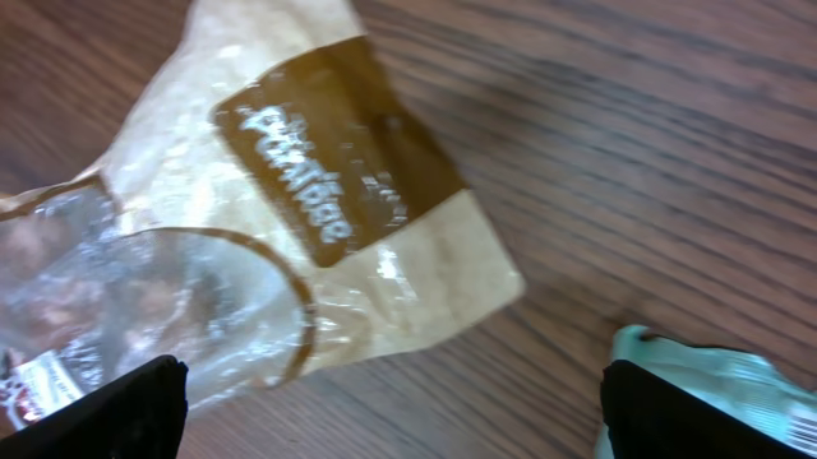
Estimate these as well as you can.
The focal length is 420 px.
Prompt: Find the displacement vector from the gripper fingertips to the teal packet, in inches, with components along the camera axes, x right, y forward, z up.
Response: (4.2, 1.5, -0.5)

